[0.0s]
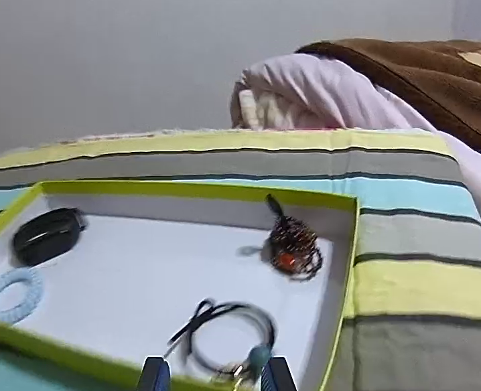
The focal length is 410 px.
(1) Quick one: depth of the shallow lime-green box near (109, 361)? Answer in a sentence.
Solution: It's 17.4 cm away.
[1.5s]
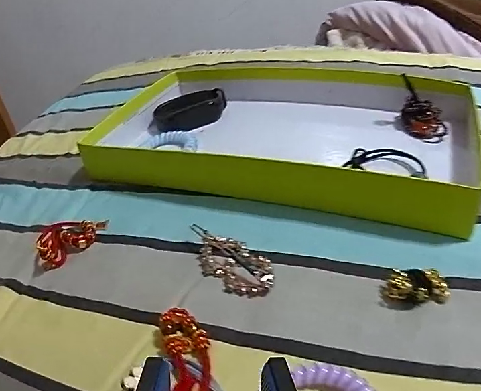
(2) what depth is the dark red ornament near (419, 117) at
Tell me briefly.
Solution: Maybe 29.3 cm.
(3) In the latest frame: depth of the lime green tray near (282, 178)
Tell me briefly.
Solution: 23.6 cm from the camera.
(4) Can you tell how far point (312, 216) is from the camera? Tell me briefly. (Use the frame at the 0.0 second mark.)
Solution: Looks like 27.9 cm.
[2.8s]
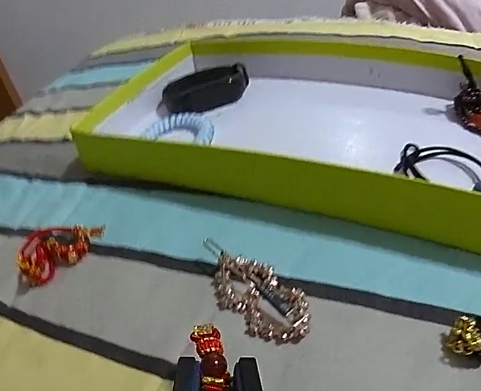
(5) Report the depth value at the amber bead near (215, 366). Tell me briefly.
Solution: About 11.4 cm.
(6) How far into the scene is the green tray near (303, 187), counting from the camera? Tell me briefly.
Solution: Roughly 18.9 cm.
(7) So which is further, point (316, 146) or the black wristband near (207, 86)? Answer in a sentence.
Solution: It would be the black wristband near (207, 86).
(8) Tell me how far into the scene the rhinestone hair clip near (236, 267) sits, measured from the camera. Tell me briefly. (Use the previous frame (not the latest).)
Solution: Approximately 21.5 cm.
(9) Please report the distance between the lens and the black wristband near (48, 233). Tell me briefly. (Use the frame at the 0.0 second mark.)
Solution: Close to 30.0 cm.
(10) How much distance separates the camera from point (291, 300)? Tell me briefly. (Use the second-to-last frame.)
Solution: Roughly 19.2 cm.
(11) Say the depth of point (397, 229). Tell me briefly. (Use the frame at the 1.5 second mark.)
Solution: Approximately 21.9 cm.
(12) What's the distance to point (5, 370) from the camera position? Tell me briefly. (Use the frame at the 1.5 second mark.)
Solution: Looks like 17.8 cm.
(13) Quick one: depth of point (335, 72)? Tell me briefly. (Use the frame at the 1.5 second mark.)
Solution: Around 33.8 cm.
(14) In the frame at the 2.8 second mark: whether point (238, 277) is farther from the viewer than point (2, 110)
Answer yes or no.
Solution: no
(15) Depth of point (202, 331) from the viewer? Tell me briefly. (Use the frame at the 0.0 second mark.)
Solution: Roughly 22.3 cm.
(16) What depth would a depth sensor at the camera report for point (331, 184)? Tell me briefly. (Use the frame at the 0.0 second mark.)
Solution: 33.9 cm from the camera.
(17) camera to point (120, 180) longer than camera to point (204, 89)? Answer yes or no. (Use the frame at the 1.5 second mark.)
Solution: no
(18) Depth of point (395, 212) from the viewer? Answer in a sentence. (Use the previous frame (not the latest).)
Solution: The camera is 21.5 cm from point (395, 212).
